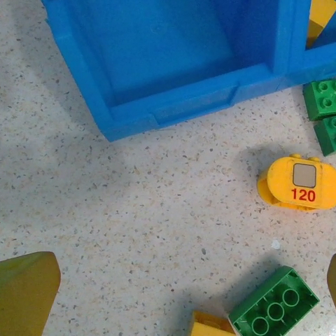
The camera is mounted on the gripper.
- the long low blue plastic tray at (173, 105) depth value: 21 cm.
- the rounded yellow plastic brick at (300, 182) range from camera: 21 cm.
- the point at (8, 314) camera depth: 7 cm.
